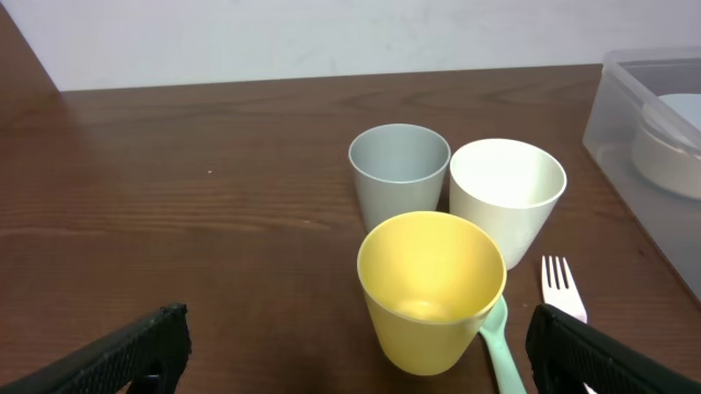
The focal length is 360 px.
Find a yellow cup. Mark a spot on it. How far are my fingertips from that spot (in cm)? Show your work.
Where the fingertips would meet: pixel (349, 323), depth ≈ 9.5 cm
Yellow cup: pixel (432, 268), depth ≈ 23.8 cm
Forward = object depth − fingertip depth = 23.8 − 9.5 = 14.3 cm
Right of the fingertips ≈ 5.4 cm
Down from the fingertips ≈ 1.4 cm
Distance = √(forward² + right² + down²) = √(14.3² + 5.4² + 1.4²) = 15.3 cm
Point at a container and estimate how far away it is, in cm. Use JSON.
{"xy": [643, 127], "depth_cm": 29.2}
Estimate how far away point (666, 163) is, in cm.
27.2
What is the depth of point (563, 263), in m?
0.28
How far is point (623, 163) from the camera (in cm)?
32.4
